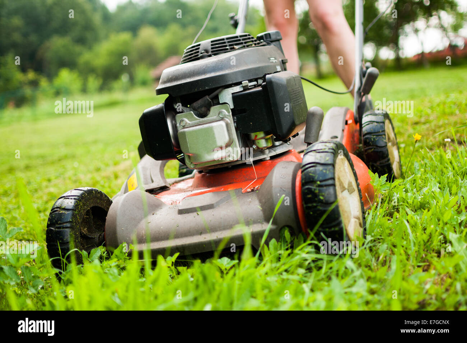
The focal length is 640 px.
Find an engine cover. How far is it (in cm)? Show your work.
Pixel: (226, 104)
Edge pixels: (144, 140), (296, 75)
Span in the image = √((296 - 144)² + (140 - 75)²) = 165 px
Real span ≈ 36.2 cm
Depth = focal length · real span / span in the image = 640 · 36.2 / 165 = 140.4 cm
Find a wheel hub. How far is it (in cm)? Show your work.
Pixel: (348, 198)
Edge pixels: (340, 156), (355, 238)
Span in the image = √((355 - 340)² + (238 - 156)²) = 83 px
Real span ≈ 16.4 cm
Depth = focal length · real span / span in the image = 640 · 16.4 / 83 = 126.5 cm
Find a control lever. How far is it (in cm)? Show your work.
Pixel: (313, 124)
Edge pixels: (309, 144), (317, 106)
Span in the image = √((317 - 309)² + (144 - 106)²) = 39 px
Real span ≈ 8.9 cm
Depth = focal length · real span / span in the image = 640 · 8.9 / 39 = 146.1 cm
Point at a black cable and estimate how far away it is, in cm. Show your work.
Pixel: (329, 90)
Edge pixels: (300, 77), (351, 90)
Span in the image = √((351 - 300)² + (90 - 77)²) = 53 px
Real span ≈ 15.1 cm
Depth = focal length · real span / span in the image = 640 · 15.1 / 53 = 182.3 cm
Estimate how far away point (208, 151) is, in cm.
137.5
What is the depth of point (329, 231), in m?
1.184
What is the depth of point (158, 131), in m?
1.406
